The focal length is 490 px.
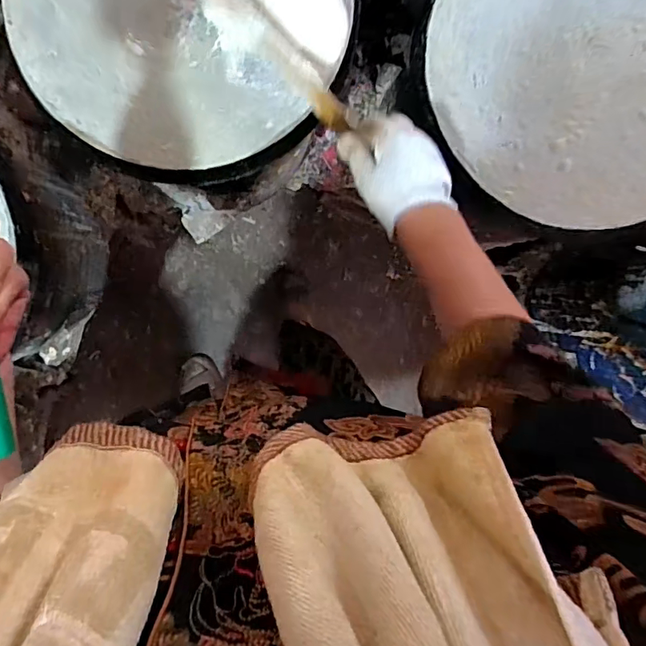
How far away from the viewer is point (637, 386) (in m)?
0.777

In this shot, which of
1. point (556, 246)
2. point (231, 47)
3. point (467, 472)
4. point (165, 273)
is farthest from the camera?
point (165, 273)

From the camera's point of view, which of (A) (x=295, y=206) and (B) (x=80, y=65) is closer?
(B) (x=80, y=65)

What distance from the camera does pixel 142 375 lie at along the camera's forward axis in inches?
49.65

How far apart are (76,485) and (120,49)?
458mm

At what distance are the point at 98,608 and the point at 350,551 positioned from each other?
0.097 m

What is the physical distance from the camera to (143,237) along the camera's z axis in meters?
1.204

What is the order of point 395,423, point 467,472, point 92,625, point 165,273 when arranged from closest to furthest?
1. point 92,625
2. point 467,472
3. point 395,423
4. point 165,273

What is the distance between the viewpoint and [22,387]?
0.841 metres

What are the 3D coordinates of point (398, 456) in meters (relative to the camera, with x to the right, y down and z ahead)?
(0.042, 0.076, 0.296)

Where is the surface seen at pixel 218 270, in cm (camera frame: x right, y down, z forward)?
(-28.0, -14.0, 126.7)

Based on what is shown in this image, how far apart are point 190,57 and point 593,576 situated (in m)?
0.543

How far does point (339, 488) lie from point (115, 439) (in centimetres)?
13.4

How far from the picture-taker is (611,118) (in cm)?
58.2

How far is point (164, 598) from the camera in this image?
219mm

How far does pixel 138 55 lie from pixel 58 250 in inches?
11.46

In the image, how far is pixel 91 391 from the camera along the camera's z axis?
48.05 inches

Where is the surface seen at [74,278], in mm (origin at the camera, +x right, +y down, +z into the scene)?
(-381, -69, 715)

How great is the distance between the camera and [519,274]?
1.035 m

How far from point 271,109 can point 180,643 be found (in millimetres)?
483

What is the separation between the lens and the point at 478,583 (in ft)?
0.705

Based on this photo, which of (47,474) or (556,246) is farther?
(556,246)

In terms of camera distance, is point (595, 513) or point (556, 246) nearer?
point (595, 513)
